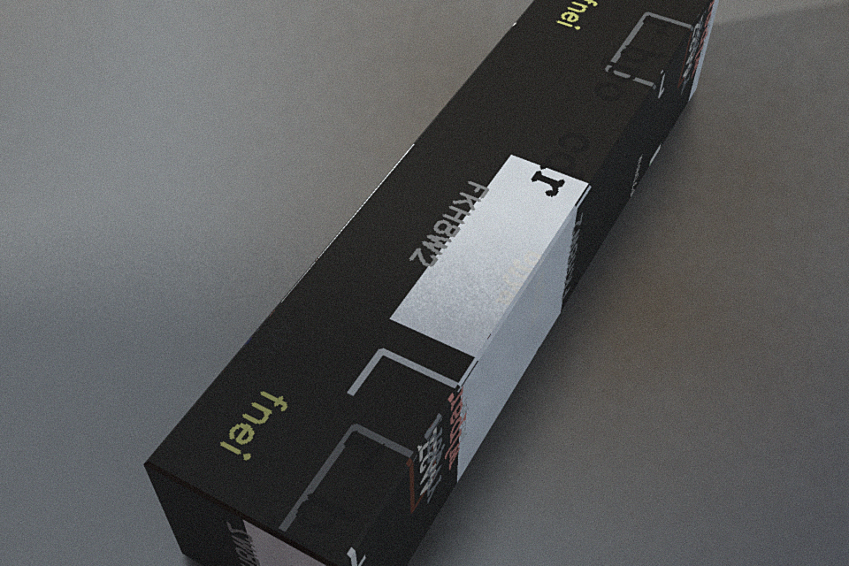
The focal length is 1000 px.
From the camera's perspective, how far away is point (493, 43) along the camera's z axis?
1.117ft

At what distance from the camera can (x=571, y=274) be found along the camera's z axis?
0.849 feet

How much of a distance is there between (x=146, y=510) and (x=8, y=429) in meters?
0.04

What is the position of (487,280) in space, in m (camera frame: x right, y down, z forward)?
(0.014, 0.000, 0.220)

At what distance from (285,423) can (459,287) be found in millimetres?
49

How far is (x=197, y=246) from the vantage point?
28.2cm

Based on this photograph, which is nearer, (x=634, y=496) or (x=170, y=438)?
(x=170, y=438)

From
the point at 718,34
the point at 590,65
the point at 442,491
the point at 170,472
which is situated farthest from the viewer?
the point at 718,34

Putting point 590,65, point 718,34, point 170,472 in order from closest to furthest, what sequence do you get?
point 170,472 → point 590,65 → point 718,34

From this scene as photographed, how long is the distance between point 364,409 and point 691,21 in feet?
0.51

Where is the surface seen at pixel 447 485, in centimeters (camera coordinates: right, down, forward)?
(0.5, 4.5, 22.5)

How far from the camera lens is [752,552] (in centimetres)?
22.3

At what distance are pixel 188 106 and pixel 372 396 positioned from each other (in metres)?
0.16

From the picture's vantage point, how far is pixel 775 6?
353 mm

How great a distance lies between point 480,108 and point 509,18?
106 millimetres

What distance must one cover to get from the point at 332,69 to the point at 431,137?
0.311 ft

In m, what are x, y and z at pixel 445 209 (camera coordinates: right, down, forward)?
(0.005, -0.017, 0.234)

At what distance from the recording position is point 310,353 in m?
0.21

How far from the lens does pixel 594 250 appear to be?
275mm

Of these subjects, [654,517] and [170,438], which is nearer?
[170,438]

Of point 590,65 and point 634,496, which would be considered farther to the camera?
point 590,65

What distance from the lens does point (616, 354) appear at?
0.844 ft

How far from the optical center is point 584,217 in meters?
0.25
